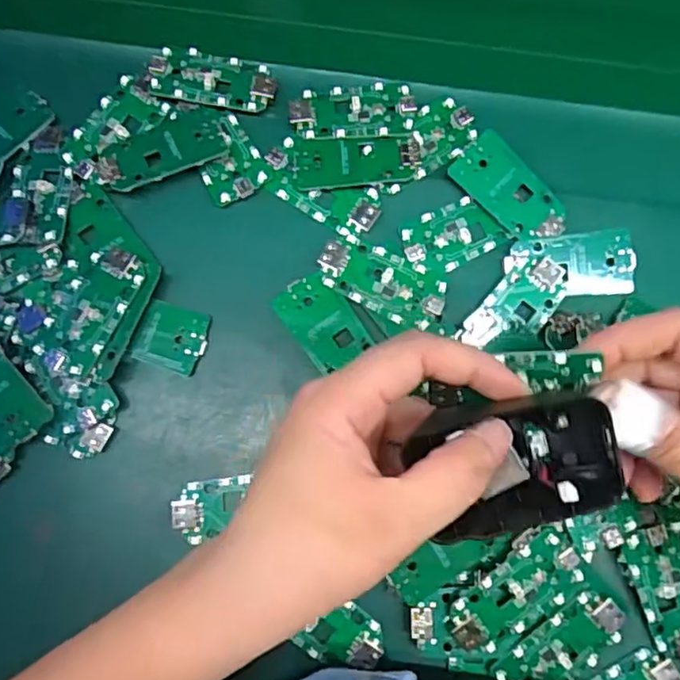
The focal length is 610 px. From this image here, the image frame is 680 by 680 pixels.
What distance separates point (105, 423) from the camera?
291 millimetres

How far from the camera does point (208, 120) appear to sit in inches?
12.31

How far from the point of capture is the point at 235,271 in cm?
30.7

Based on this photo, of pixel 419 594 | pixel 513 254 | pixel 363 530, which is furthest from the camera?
pixel 513 254

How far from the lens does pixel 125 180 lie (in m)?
0.30

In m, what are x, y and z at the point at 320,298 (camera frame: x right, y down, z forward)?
(-0.010, -0.021, 0.301)

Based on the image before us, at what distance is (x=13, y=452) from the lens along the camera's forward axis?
0.29 metres

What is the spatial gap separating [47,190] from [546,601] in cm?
30.8

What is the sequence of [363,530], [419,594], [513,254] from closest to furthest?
1. [363,530]
2. [419,594]
3. [513,254]

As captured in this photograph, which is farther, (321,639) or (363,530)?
(321,639)

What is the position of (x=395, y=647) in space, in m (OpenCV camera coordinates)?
(0.025, 0.141, 0.280)

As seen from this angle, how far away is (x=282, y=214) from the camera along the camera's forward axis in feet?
1.02

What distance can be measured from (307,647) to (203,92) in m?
0.28

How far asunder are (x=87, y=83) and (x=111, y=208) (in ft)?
0.23

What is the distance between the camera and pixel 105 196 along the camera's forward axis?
0.31m

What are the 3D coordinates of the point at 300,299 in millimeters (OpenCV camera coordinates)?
(-19, -20, 302)

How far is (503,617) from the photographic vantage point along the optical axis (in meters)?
0.27

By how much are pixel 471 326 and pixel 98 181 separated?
19.9cm

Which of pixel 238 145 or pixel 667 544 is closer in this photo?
pixel 667 544

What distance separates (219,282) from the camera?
305mm

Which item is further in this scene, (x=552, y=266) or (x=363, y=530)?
(x=552, y=266)

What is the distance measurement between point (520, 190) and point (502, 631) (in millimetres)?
210

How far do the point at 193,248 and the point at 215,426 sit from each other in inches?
3.53
